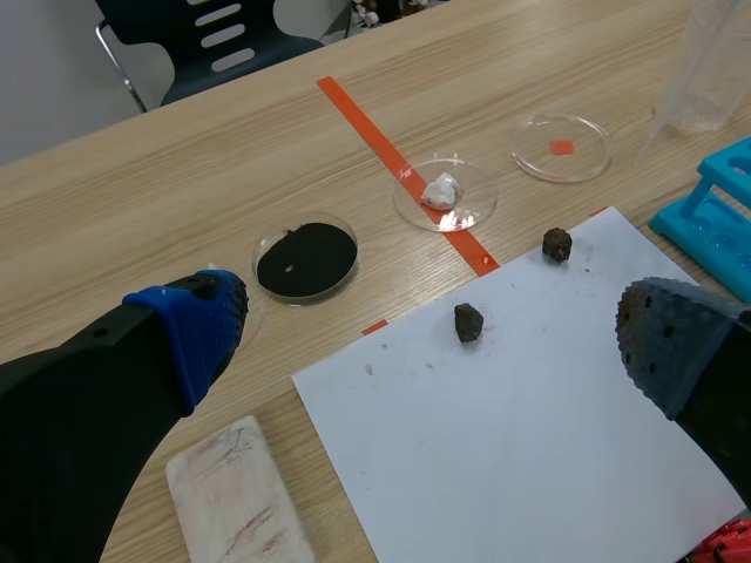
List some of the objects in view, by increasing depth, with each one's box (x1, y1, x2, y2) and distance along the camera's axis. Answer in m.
- white paper sheet: [293, 209, 743, 563], 0.304 m
- dark brown rock: [454, 303, 483, 342], 0.326 m
- dark brown rock: [542, 228, 571, 263], 0.359 m
- clear petri dish: [251, 212, 358, 305], 0.387 m
- orange tape strip: [318, 76, 499, 276], 0.387 m
- clear plastic beaker: [657, 0, 751, 131], 0.399 m
- white rock: [421, 172, 460, 210], 0.402 m
- clear petri dish: [393, 154, 498, 232], 0.416 m
- red plastic object: [550, 140, 575, 156], 0.443 m
- clear petri dish: [509, 114, 613, 183], 0.444 m
- black chair: [96, 0, 323, 111], 0.960 m

